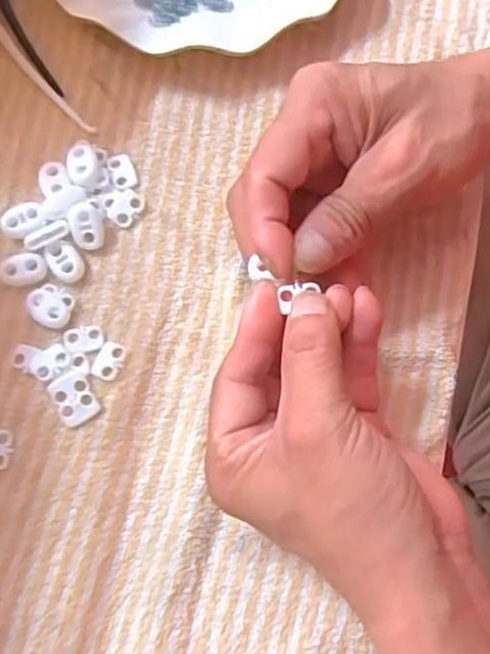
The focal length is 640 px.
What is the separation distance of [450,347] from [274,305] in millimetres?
100

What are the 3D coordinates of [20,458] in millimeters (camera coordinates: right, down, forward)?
(-103, 61, 302)

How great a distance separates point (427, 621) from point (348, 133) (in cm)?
18.4

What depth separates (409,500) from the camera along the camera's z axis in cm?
21.5

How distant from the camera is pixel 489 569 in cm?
34.6

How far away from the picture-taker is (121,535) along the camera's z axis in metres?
0.291

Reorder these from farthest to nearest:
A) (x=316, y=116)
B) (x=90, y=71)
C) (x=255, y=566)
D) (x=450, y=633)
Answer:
(x=90, y=71), (x=255, y=566), (x=316, y=116), (x=450, y=633)

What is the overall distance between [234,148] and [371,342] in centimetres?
13.6

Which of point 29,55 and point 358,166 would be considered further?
point 29,55

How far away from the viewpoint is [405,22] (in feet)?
1.188

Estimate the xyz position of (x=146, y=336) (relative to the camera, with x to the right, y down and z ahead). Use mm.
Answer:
(-47, 5, 315)

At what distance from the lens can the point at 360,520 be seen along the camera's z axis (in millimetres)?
210

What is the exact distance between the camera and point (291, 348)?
0.782 feet

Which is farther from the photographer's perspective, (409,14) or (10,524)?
(409,14)

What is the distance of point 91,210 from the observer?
0.323 m

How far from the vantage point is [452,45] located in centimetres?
35.7

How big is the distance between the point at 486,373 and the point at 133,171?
25.7cm

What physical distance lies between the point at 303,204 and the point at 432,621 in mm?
184

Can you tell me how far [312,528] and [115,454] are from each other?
0.119 meters

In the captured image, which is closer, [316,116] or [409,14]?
[316,116]

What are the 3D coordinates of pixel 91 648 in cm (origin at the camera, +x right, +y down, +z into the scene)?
(-6.8, 14.1, 27.9)

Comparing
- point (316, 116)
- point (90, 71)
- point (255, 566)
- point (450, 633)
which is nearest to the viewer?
point (450, 633)

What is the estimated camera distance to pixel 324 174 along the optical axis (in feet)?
0.945
